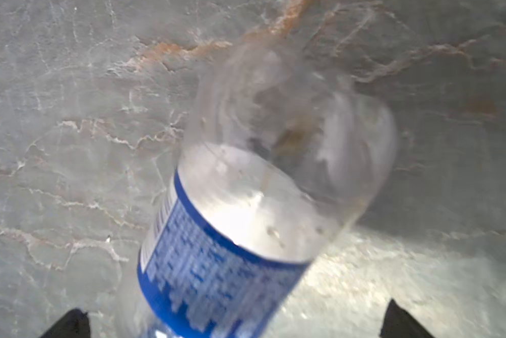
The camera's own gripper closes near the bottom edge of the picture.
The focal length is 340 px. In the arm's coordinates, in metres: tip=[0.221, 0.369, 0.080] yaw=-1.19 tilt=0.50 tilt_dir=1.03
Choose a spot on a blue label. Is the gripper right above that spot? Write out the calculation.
Blue label: at (215, 290)
Spot straight below the gripper: (243, 304)
Offset right in the image ≈ -0.008 m
Offset up in the image ≈ 0.003 m
Image right, in the arm's axes = (cos(yaw), sin(yaw)) = (cos(-1.19), sin(-1.19)) = (0.372, -0.928)
Image up, in the arm's axes = (-sin(yaw), cos(yaw)) = (0.928, 0.372)
Move = offset right · image right + offset up · image up = -0.008 · (0.372, -0.928) + 0.003 · (0.928, 0.372) = (0.000, 0.009) m
Goal = tip + move = (0.221, 0.369) + (0.000, 0.009) = (0.221, 0.378) m
Length of the move = √(0.000² + 0.009²) = 0.009 m
Lined up (within 0.02 m)? 0.009 < 0.02, so yes
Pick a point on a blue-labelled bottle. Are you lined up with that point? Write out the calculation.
Blue-labelled bottle: at (269, 229)
Spot straight below the gripper: (243, 304)
Offset right in the image ≈ 0.008 m
Offset up in the image ≈ 0.023 m
Image right, in the arm's axes = (cos(yaw), sin(yaw)) = (cos(-1.19), sin(-1.19)) = (0.372, -0.928)
Image up, in the arm's axes = (-sin(yaw), cos(yaw)) = (0.928, 0.372)
Move = offset right · image right + offset up · image up = 0.008 · (0.372, -0.928) + 0.023 · (0.928, 0.372) = (0.024, 0.001) m
Goal = tip + move = (0.221, 0.369) + (0.024, 0.001) = (0.245, 0.370) m
Length of the move = √(0.024² + 0.001²) = 0.024 m
Lined up (within 0.02 m)? 0.024 ≥ 0.02, so no
